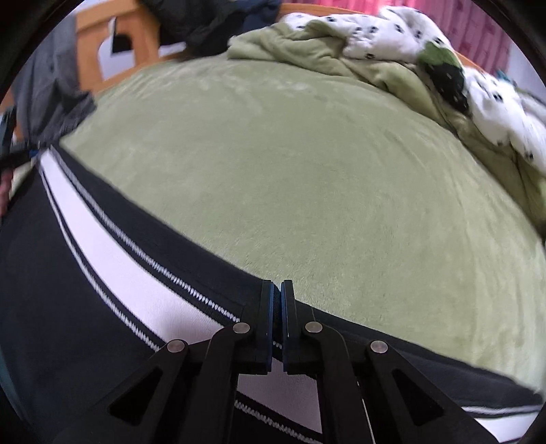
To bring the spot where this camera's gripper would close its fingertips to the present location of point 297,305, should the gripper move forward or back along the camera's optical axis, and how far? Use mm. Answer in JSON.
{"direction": "back", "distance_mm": 35}

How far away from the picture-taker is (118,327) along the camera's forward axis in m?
0.09

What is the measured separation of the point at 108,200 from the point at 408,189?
0.30 meters

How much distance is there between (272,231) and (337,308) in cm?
6.9

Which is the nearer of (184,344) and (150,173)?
(184,344)

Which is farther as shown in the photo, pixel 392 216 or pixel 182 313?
pixel 392 216

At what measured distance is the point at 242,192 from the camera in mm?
169

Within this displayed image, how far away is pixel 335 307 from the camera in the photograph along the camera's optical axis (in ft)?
0.40

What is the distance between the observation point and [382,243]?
14.9 centimetres

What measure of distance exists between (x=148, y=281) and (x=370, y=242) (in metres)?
0.16

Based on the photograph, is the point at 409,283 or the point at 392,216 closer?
the point at 409,283

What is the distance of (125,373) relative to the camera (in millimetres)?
77

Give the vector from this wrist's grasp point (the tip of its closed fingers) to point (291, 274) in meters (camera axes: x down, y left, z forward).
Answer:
(-0.010, -0.008, 0.003)

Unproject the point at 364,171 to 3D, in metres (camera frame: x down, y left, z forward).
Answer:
(-0.062, -0.089, 0.195)

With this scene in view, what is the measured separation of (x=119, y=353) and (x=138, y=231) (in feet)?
0.29

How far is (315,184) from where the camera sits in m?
0.18

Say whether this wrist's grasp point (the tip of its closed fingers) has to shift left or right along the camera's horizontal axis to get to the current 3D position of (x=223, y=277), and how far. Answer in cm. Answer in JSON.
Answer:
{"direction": "left", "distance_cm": 3.3}

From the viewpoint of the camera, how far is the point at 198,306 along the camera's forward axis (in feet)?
0.36

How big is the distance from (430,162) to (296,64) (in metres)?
0.47

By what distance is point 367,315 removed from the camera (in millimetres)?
119

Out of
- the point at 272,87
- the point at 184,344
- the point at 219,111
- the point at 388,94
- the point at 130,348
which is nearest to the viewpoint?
the point at 184,344

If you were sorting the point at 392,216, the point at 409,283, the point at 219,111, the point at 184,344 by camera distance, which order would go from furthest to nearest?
the point at 219,111 → the point at 392,216 → the point at 409,283 → the point at 184,344

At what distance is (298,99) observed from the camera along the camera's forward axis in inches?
11.54

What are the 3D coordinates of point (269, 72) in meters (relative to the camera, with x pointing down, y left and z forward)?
(-0.383, 0.018, 0.398)

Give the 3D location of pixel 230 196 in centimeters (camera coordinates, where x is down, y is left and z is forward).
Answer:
(-2.9, 3.8, 16.6)

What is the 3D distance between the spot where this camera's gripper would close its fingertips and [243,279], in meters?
0.02

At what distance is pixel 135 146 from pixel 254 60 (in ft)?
1.69
